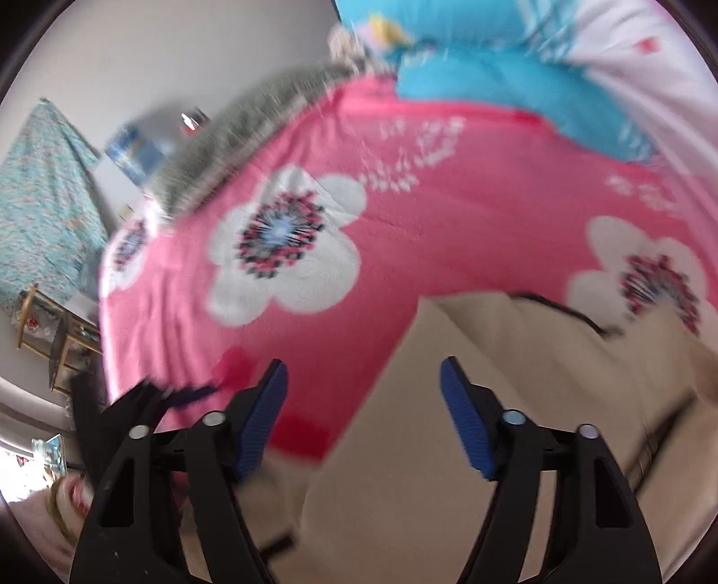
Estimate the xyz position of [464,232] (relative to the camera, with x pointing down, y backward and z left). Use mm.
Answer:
(-57, -241, -92)

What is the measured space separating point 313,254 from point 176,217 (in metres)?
0.25

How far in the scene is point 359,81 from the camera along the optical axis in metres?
0.41

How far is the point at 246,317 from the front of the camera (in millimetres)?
260

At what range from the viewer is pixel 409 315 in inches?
8.65

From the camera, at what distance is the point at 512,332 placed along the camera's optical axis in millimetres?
180

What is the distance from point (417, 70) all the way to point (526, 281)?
0.37 meters

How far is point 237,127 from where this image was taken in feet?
1.29

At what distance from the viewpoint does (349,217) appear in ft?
0.94

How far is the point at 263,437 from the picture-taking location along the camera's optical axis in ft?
0.26

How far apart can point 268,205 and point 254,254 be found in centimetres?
8.3

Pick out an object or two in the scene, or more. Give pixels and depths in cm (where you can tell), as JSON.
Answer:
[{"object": "jacket", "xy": [494, 382]}, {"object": "blanket", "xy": [449, 225], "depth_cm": 25.0}, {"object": "turquoise hanging cloth", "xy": [41, 202]}, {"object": "wooden rack", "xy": [50, 342]}]

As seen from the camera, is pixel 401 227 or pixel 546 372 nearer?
pixel 546 372

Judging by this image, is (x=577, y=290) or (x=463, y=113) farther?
(x=463, y=113)

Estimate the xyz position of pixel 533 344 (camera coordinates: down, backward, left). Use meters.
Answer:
(0.036, -0.170, -0.120)

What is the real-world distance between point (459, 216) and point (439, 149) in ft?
0.39

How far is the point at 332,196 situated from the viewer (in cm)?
31.1

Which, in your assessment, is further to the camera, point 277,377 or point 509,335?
point 509,335
